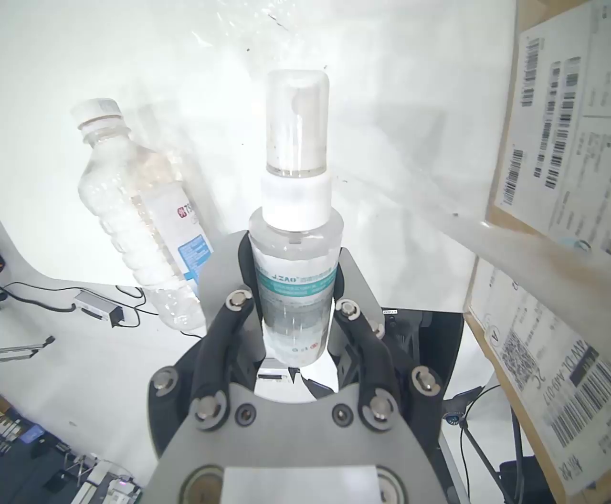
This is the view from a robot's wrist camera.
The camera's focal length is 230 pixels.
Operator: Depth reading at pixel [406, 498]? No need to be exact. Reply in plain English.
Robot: The scene depth at pixel [406, 498] is 0.04m.
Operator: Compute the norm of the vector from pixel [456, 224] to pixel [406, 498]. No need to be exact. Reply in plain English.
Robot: A string stretched from pixel [456, 224] to pixel [406, 498] would measure 0.18m.
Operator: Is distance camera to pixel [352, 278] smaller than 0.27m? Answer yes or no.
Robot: Yes.
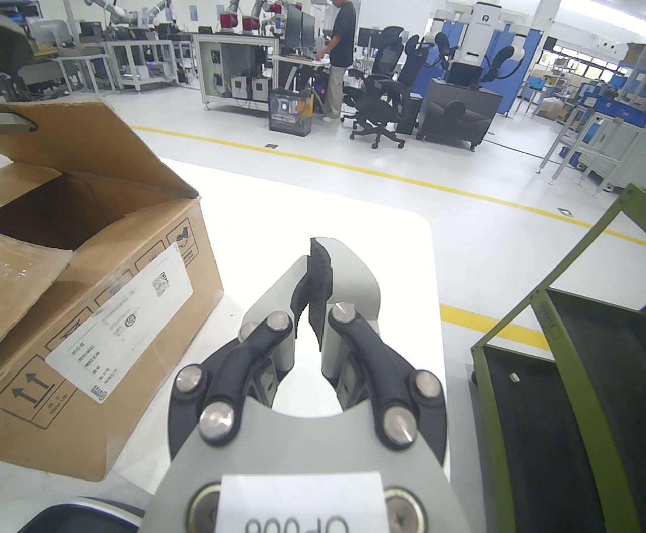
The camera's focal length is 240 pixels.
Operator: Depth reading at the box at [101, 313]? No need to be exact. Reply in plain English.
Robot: The scene depth at the box at [101, 313] is 0.18m.
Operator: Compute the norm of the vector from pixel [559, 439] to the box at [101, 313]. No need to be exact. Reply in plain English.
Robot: A string stretched from pixel [559, 439] to the box at [101, 313] would measure 1.21m.
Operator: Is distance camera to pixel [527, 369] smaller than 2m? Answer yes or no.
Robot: Yes.
